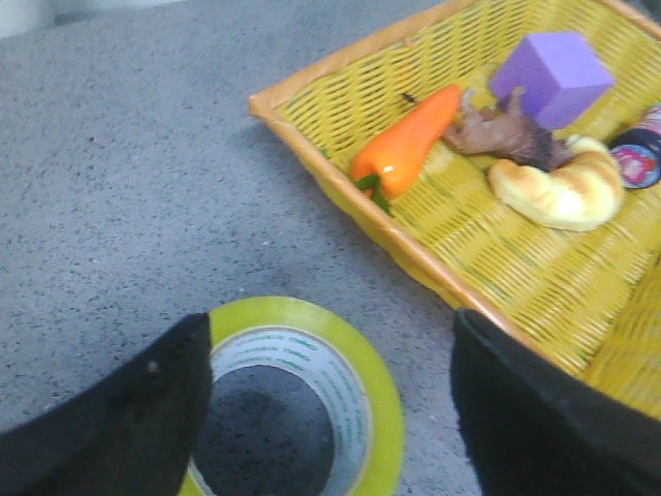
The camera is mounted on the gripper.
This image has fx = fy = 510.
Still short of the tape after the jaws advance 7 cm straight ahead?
Yes
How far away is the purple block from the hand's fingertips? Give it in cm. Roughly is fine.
37 cm
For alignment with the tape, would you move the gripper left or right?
Left
